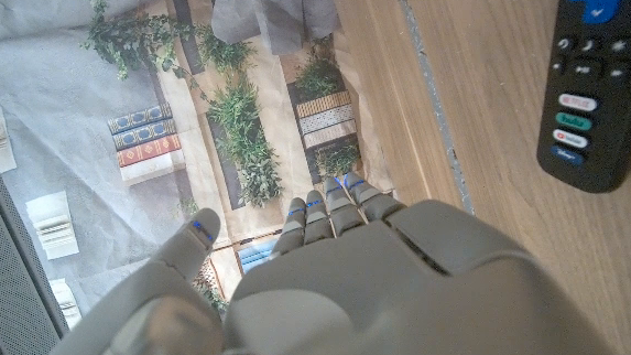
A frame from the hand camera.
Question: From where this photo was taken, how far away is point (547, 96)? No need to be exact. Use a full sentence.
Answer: The camera sees point (547, 96) at a depth of 15 cm.

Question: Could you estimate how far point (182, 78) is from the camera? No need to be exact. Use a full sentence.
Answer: Point (182, 78) is at a depth of 51 cm.

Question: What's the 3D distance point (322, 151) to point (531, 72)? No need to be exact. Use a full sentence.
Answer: The segment joining point (322, 151) and point (531, 72) has a length of 39 cm.

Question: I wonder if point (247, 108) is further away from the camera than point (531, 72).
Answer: yes

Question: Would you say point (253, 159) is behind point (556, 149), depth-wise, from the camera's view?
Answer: yes

